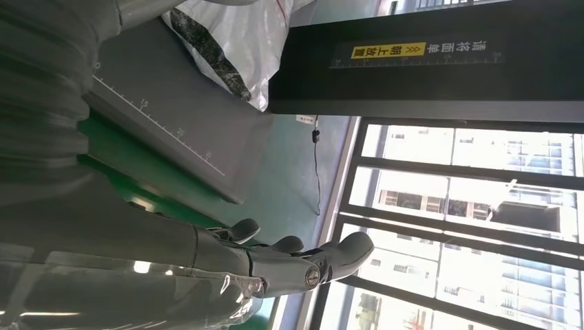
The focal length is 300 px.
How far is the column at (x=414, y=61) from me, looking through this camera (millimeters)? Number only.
348
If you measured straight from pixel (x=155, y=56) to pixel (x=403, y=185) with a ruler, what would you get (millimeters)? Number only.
2998
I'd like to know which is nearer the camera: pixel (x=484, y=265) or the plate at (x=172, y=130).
plate at (x=172, y=130)
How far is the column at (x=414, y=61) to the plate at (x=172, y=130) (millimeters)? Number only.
284
